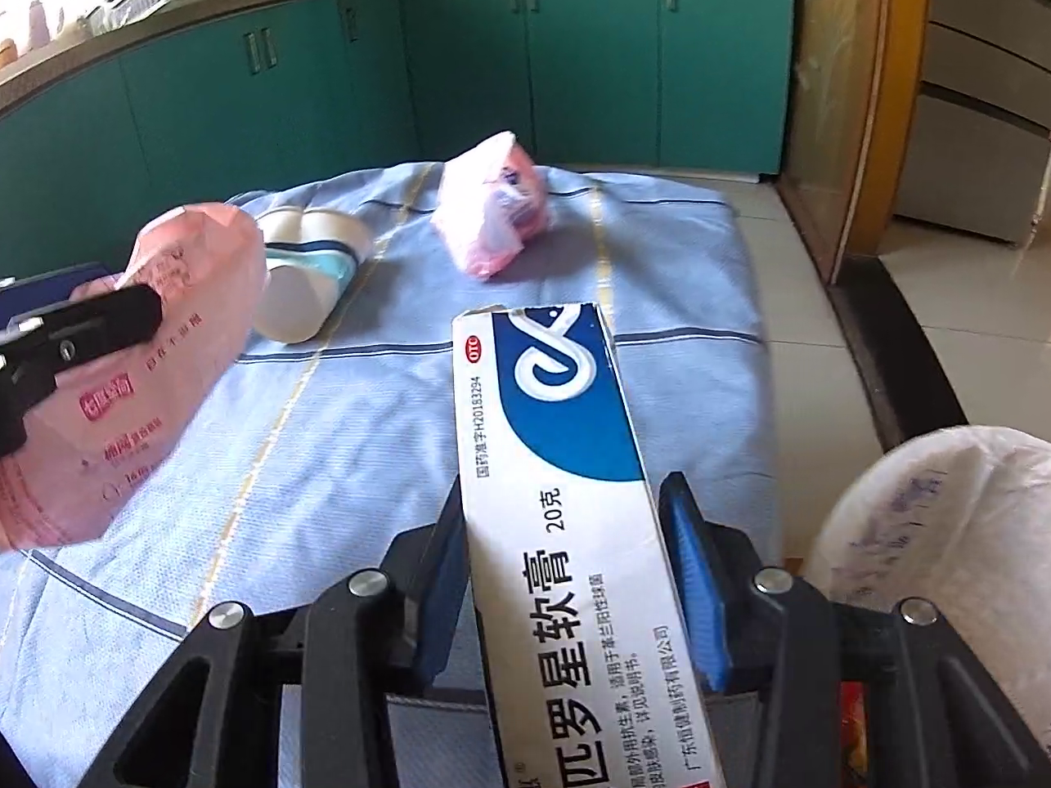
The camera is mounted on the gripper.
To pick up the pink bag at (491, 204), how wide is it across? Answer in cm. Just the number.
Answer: 6.8
